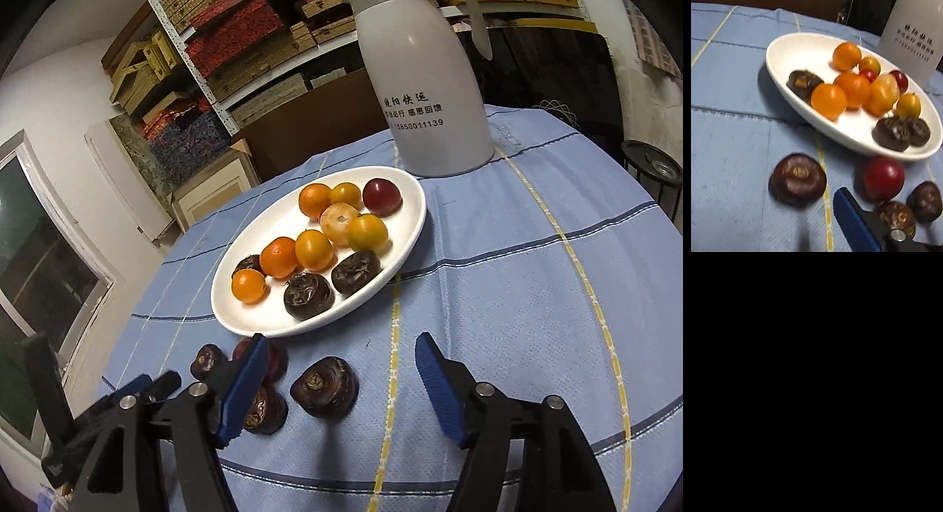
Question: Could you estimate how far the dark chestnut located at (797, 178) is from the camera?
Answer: 15 centimetres

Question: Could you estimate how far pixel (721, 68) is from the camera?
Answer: 25 centimetres

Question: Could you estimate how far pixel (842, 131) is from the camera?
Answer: 18 centimetres

